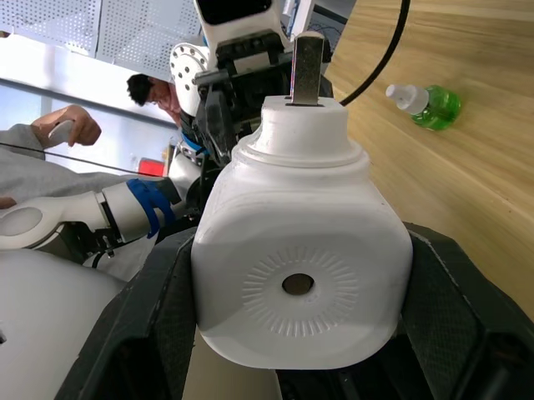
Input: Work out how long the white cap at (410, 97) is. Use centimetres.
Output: 5 centimetres
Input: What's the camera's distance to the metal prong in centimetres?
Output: 8 centimetres
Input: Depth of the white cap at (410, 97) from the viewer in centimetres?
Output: 33 centimetres
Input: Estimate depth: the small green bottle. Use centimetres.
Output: 34 centimetres
